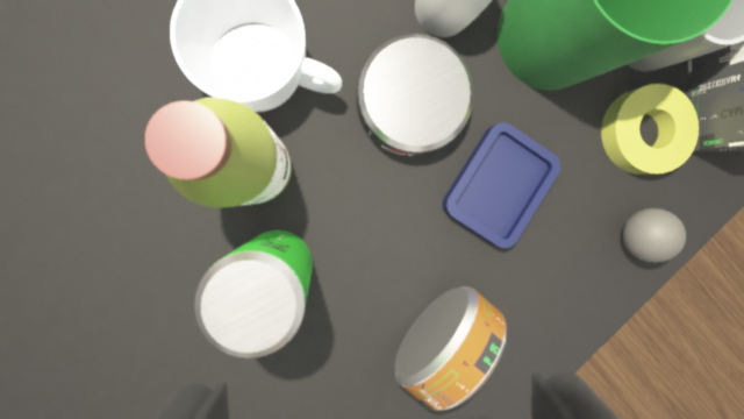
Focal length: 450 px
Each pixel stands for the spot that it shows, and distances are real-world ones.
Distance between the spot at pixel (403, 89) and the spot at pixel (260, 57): 0.11 metres
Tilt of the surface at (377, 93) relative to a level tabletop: 0°
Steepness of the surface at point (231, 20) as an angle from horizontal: 79°
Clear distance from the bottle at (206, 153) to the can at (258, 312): 0.02 metres
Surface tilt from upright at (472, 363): 84°
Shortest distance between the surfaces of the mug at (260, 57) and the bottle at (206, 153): 0.01 metres
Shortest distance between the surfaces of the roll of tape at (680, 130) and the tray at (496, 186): 0.05 metres
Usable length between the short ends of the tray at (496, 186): 0.07 metres
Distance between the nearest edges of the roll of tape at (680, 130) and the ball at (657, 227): 0.03 metres
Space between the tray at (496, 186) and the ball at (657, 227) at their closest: 0.07 metres
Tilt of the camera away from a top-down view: 6°
